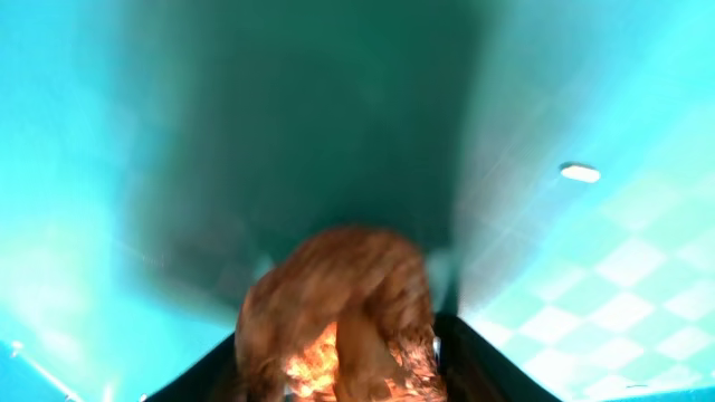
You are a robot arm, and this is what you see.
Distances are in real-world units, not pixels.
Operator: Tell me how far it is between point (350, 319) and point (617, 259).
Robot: roughly 0.061 m
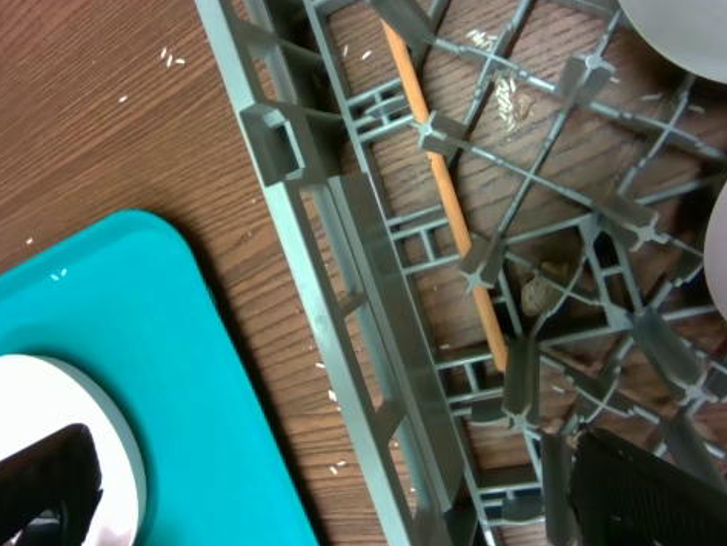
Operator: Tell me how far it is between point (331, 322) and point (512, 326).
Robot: roughly 0.108 m
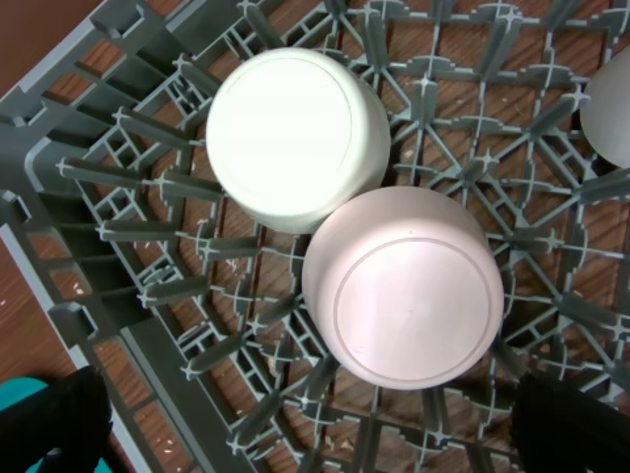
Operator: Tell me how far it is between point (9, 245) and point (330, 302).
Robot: roughly 0.217 m
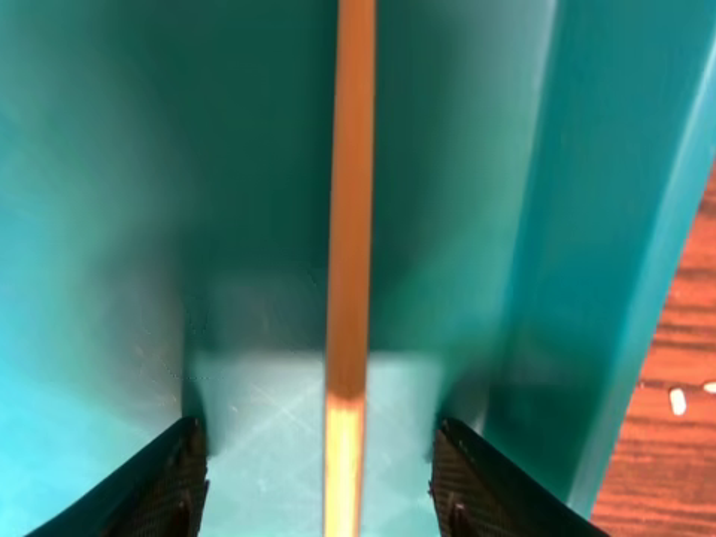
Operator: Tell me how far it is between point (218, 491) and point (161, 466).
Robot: roughly 0.038 m
